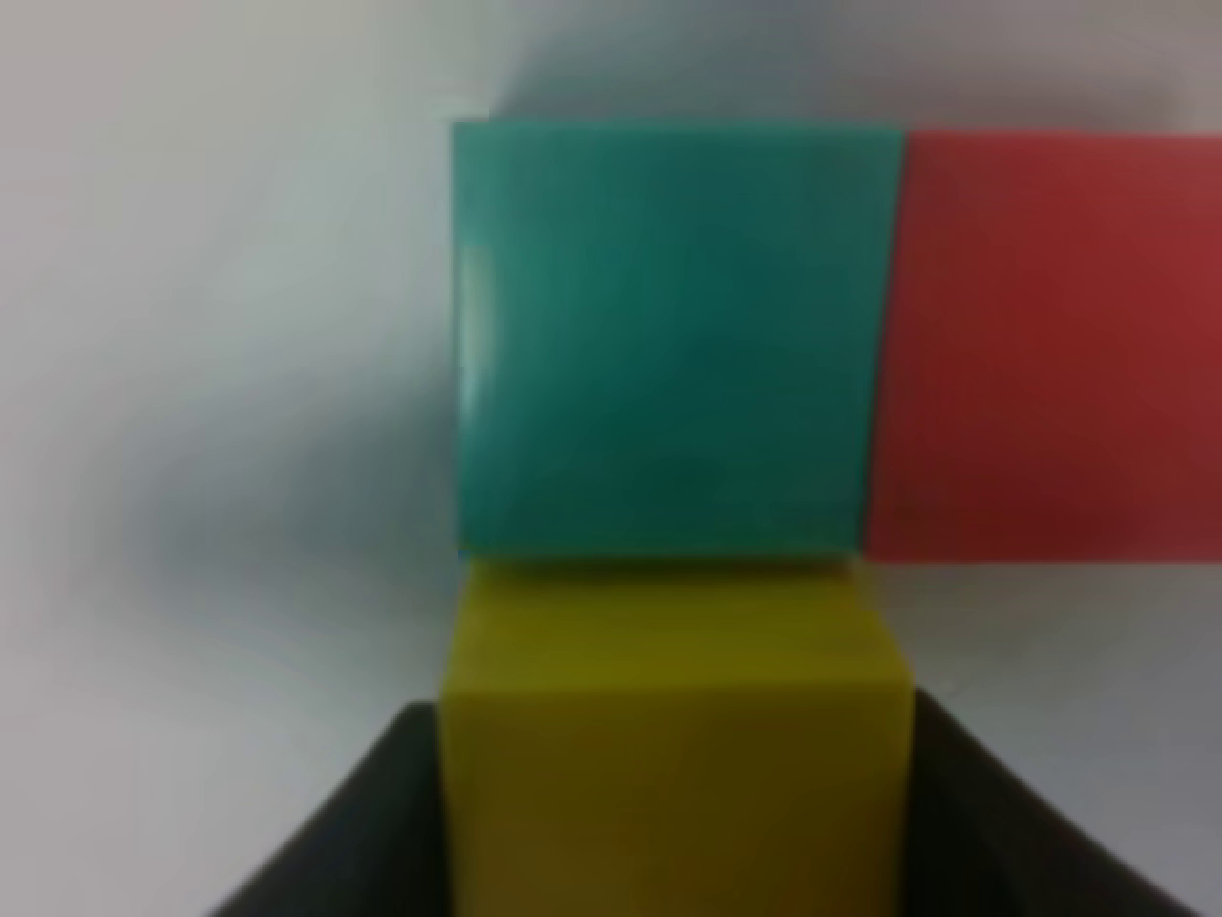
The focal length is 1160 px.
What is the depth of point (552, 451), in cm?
11.4
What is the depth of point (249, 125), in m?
0.142
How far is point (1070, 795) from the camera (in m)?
0.107
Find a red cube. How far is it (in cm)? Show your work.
Position in the image: (1053, 344)
Edge pixels: (1044, 132), (1044, 560)
Size in the image = 560 - 132 = 428 px
Physical size ~ 4.1 cm
Depth = focal length * physical size / size in the image = 1160 * 4.1 / 428 = 11.1 cm
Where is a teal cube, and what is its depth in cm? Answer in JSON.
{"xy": [669, 344], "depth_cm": 11.2}
